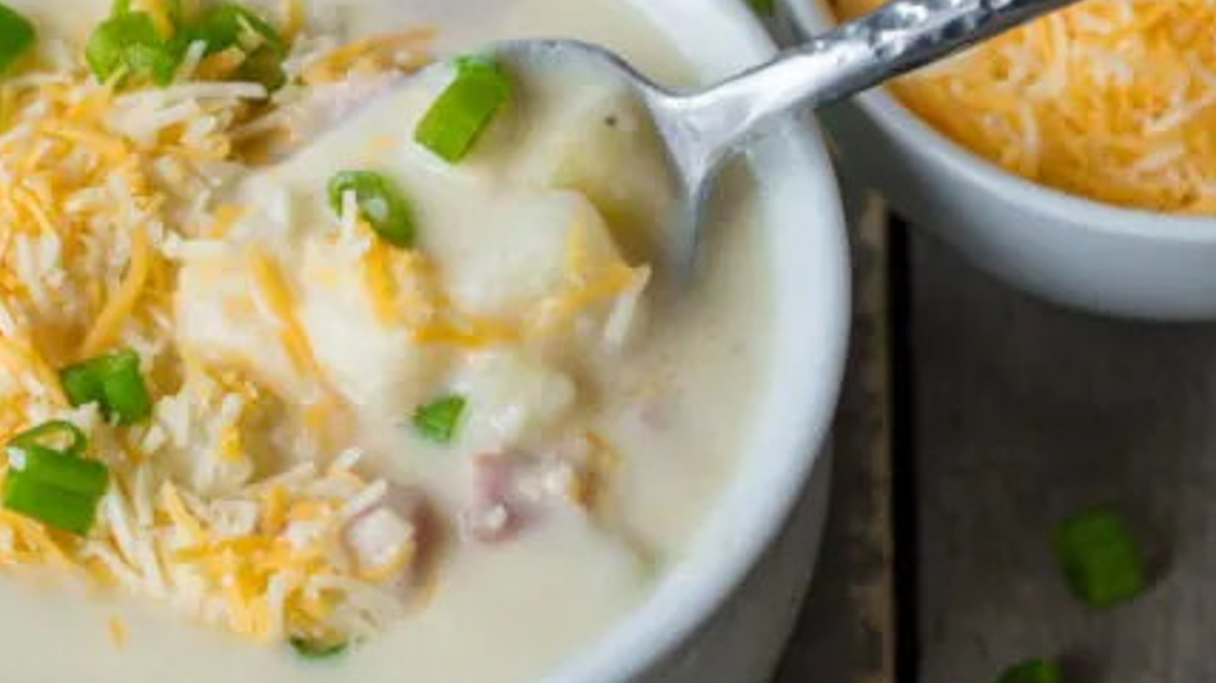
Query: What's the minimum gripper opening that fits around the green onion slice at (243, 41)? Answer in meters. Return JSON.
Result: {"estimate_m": 0.007}
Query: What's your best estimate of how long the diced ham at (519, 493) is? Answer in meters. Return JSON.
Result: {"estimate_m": 0.013}
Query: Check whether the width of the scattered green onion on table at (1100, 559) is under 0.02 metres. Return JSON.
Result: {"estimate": true}
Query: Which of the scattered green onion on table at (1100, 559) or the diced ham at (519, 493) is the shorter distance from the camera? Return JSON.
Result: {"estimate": "diced ham"}
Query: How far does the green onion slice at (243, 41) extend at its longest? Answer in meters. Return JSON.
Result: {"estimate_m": 0.011}
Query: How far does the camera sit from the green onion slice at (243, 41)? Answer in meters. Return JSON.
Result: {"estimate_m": 0.403}
